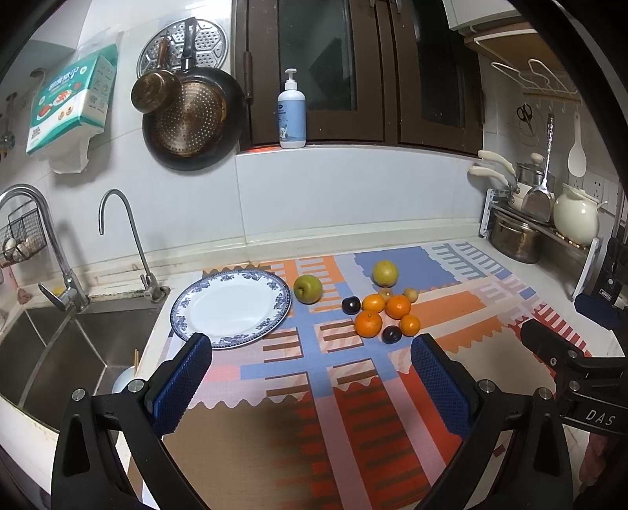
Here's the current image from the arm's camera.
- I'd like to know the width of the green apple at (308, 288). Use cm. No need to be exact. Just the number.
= 5
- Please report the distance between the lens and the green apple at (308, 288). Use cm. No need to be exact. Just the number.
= 39
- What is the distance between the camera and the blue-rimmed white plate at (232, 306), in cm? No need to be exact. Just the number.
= 40
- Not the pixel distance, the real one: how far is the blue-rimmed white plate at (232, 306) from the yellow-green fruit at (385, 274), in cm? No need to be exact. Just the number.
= 28
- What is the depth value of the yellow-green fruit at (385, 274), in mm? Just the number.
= 423
